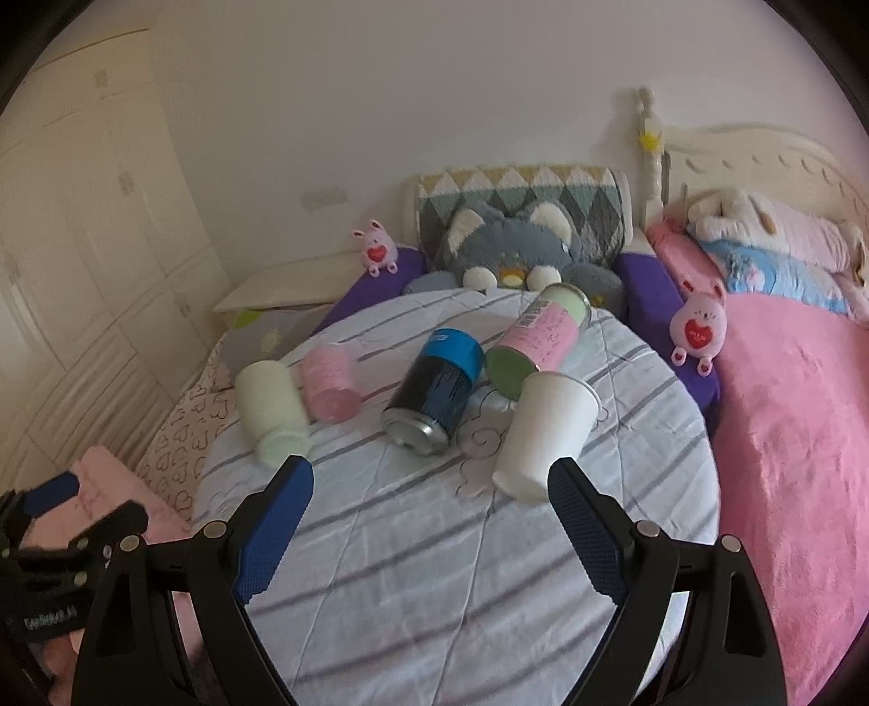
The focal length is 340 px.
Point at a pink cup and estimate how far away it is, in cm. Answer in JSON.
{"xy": [333, 398], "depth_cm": 33.2}
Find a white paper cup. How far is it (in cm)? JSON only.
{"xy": [559, 408], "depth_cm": 23.5}
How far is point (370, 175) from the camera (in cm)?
116.4
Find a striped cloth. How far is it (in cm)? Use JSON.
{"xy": [417, 587], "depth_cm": 21.0}
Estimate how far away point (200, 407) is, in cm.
115.7
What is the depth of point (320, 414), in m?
0.339
